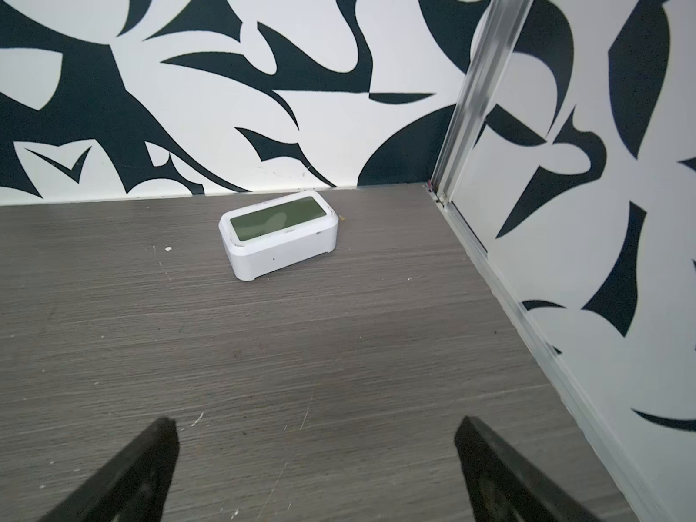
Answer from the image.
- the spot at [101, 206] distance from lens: 15.6 inches.
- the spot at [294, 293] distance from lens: 13.3 inches.
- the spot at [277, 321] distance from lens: 12.2 inches.
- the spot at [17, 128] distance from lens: 13.9 inches.
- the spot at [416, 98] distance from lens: 18.1 inches.
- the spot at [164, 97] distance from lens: 14.8 inches.
